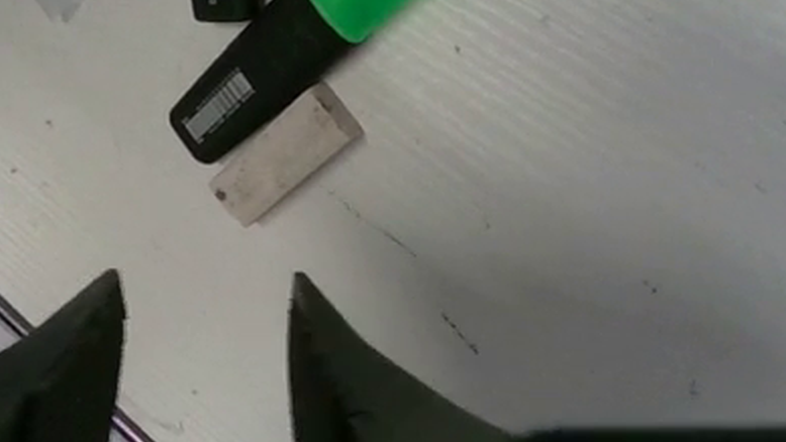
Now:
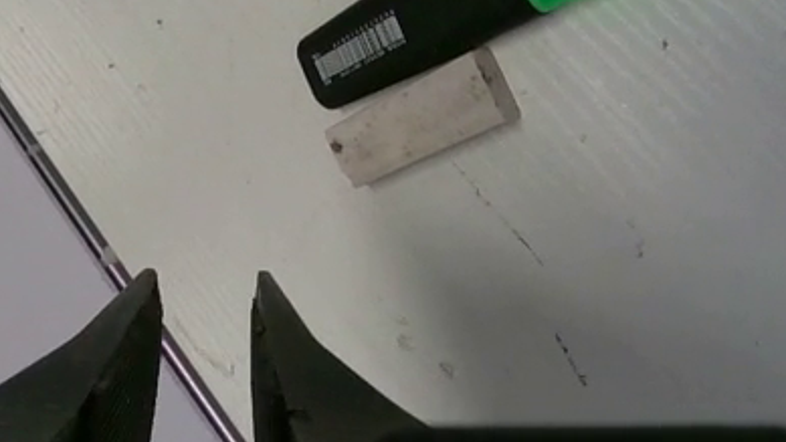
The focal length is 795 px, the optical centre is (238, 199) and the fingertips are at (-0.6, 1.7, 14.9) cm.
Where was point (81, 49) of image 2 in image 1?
out of view
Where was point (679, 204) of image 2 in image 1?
[505, 176]
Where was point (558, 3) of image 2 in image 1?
[366, 33]
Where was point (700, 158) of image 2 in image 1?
[509, 134]
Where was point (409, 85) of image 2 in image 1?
[266, 128]
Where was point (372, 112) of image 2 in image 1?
[243, 157]
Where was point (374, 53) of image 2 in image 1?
[232, 107]
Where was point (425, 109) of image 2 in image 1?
[285, 145]
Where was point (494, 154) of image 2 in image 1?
[352, 170]
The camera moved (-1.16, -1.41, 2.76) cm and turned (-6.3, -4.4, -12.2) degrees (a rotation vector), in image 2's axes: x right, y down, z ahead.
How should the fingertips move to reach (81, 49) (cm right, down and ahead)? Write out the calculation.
Same point in image 1: out of view, so can't triangulate
Estimated depth ≈ 32.6 cm
Right of the camera = (x - centre x) * depth / focal length = (81 - 238) * 32.6 / 795 = -6.4 cm
Down from the camera = (y - centre y) * depth / focal length = (49 - 199) * 32.6 / 795 = -6.2 cm
From the fingertips = (right, down, depth) - fingertips = (-6.4, -6.2, 32.6) - (-0.6, 1.7, 14.9) = (-5.8, -7.9, 17.7) cm
Would the fingertips close on that exact spot? no
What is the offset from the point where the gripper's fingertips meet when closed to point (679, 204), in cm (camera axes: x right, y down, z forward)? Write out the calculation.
Same point in image 1: (505, 176)
Lens distortion: small
Corrected for the turn = (505, 176) rotated by (6.3, 4.4, 12.2) degrees = (584, 152)
Disparity in x = 584 - 679 = -95 px
Pixels from centre = 584 - 238 = 346 px
Depth = (focal length * move right - pixels from centre * move ahead) / disparity = (795 * (-1.16) - 346 * 2.76) / (-95) = (-922.2 - 954.96) / (-95) = -1877.16 / (-95) = 19.8 cm
Right of the camera = (x - centre x) * depth / focal length = (679 - 238) * 19.8 / 795 = 11.0 cm
Down from the camera = (y - centre y) * depth / focal length = (204 - 199) * 19.8 / 795 = 0.1 cm
From the fingertips = (right, down, depth) - fingertips = (11.0, 0.1, 19.8) - (-0.6, 1.7, 14.9) = (11.6, -1.6, 4.9) cm
Would the fingertips close on that exact spot? no
